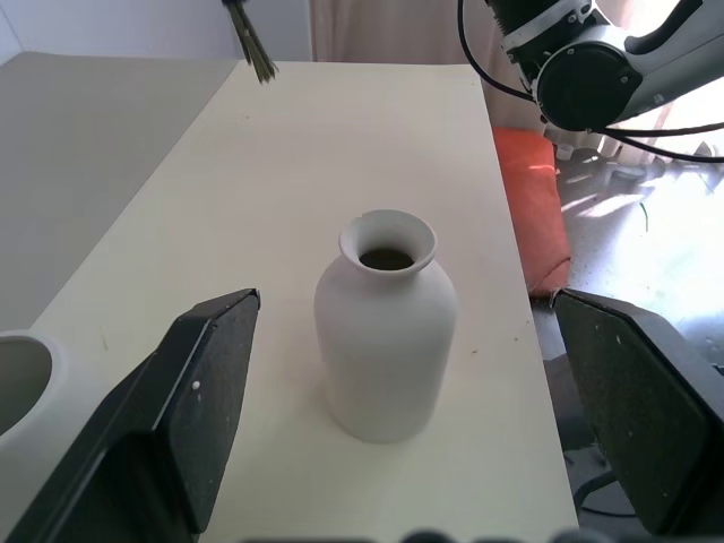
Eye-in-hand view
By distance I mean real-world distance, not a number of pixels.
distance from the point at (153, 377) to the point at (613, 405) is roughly 0.077 m
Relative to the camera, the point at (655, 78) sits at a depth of 0.306 m.
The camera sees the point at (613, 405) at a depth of 0.079 m.
